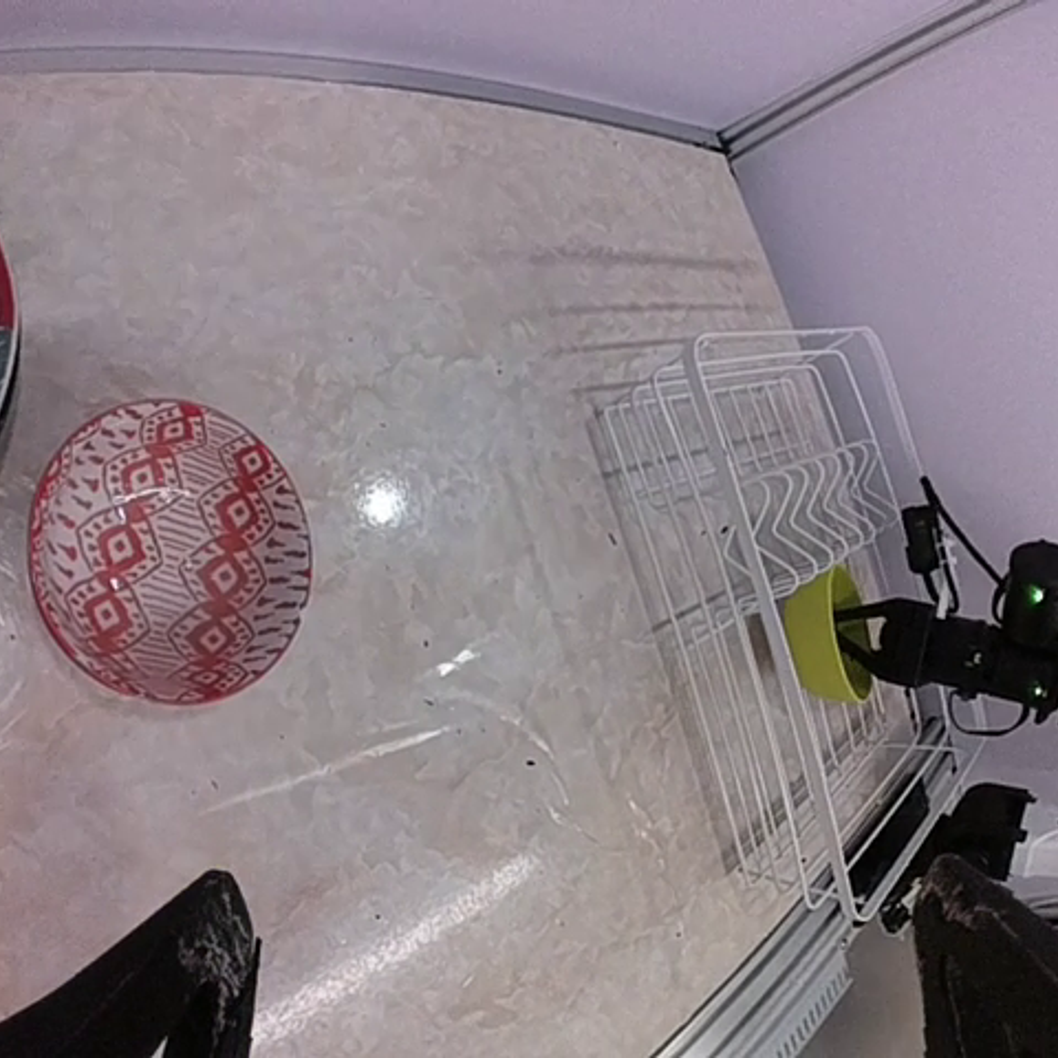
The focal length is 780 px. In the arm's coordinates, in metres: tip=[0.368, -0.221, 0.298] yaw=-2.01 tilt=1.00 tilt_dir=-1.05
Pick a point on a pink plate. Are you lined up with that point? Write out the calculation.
Pink plate: pixel (168, 530)
Spot straight below the gripper: (149, 801)
Error right in the picture ≈ -0.007 m, ignoring height (the point only appears right of the landing spot because of the viewpoint)
Error up in the picture ≈ 0.117 m
Picture right, in the arm's axes = (cos(yaw), sin(yaw)) = (cos(-2.01), sin(-2.01)) = (-0.425, -0.905)
Picture up, in the arm's axes = (-sin(yaw), cos(yaw)) = (0.905, -0.425)
Move = error right · picture right + error up · picture up = -0.007 · (-0.425, -0.905) + 0.117 · (0.905, -0.425) = (0.109, -0.043) m
New position = tip + move = (0.368, -0.221) + (0.109, -0.043) = (0.477, -0.264) m
Distance to move = √(0.109² + (-0.043)²) = 0.117 m
Lined up (within 0.02 m)? 0.117 ≥ 0.02, so no
